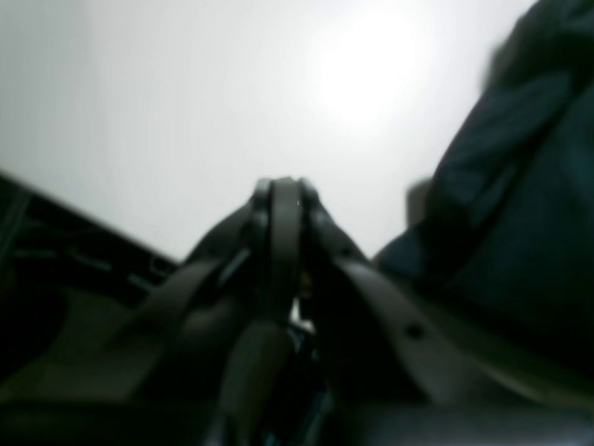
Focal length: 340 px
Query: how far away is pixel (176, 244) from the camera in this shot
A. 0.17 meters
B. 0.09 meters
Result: A.
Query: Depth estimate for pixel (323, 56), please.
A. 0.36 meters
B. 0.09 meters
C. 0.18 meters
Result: C.
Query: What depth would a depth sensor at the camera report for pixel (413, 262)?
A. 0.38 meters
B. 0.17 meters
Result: B.
